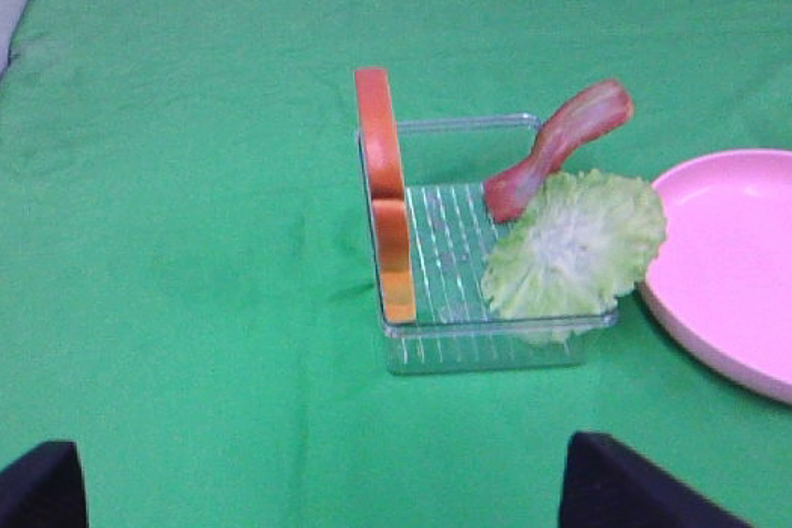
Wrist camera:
### how far from the plate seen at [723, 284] are the gripper tips right now
Options: 44.7 cm | 84.3 cm
44.7 cm

